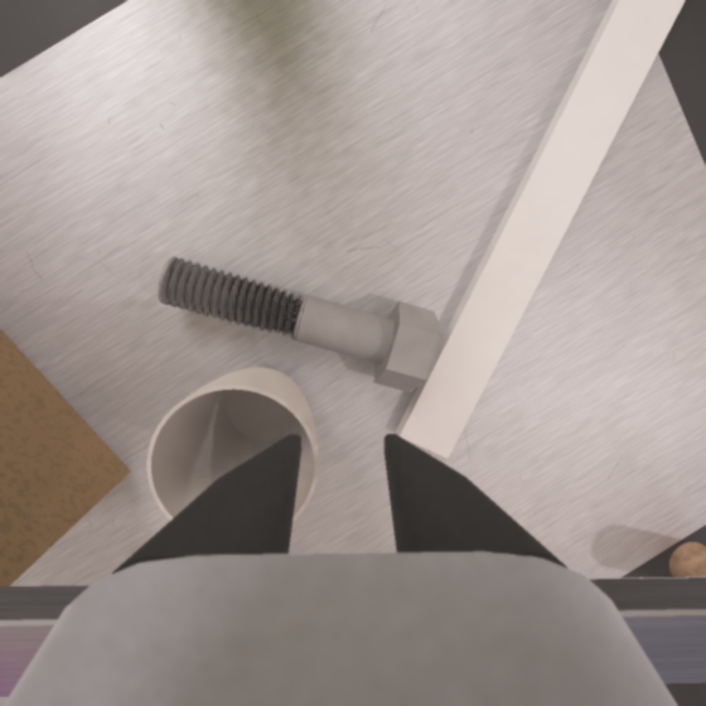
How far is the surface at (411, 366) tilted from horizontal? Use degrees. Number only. 0
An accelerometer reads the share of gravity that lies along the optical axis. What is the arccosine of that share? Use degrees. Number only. 9
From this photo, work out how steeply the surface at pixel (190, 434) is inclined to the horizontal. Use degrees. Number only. 85
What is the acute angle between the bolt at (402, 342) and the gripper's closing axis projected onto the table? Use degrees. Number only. 16
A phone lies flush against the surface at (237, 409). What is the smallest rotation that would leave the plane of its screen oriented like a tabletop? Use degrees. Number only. 0
